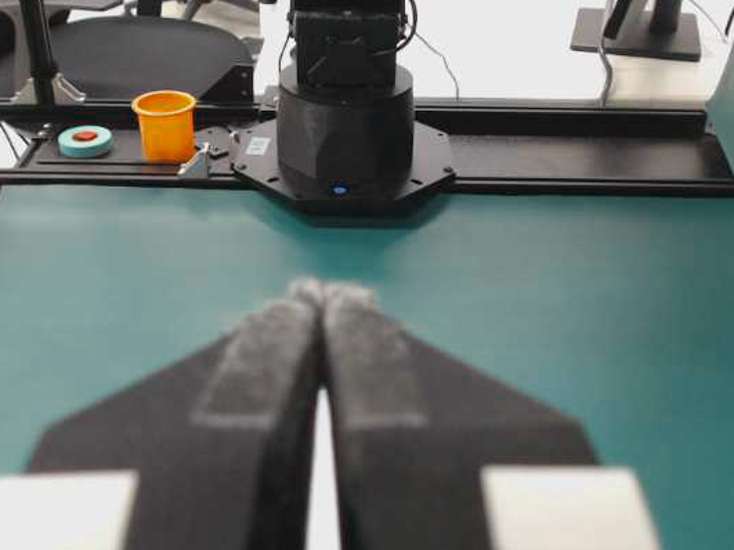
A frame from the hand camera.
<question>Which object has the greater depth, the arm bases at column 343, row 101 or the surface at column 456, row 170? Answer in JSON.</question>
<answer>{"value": "surface at column 456, row 170"}</answer>
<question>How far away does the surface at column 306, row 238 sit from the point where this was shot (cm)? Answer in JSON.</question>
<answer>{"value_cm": 74.8}</answer>
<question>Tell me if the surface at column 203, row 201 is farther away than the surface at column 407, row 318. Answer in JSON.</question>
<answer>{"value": true}</answer>
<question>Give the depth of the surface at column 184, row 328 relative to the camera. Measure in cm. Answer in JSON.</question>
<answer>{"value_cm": 63.4}</answer>
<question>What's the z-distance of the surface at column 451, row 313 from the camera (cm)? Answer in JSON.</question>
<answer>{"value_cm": 66.7}</answer>
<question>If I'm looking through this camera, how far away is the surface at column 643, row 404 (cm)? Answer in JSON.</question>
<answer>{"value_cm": 58.9}</answer>
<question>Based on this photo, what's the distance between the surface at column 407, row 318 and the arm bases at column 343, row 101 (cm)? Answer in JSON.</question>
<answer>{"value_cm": 20.4}</answer>
